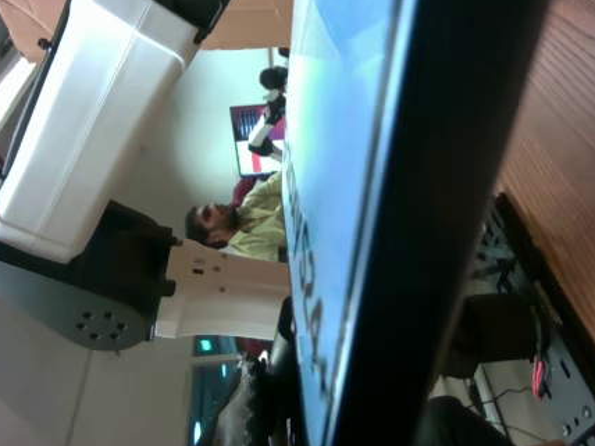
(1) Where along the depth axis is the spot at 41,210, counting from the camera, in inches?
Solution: The spot at 41,210 sits about 10.0 inches away.
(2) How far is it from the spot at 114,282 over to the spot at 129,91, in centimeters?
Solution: Approximately 13.6 centimeters.
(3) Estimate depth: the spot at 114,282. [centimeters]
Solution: Approximately 29.4 centimeters.
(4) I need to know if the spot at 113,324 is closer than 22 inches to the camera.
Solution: Yes
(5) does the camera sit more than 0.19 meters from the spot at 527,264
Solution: Yes
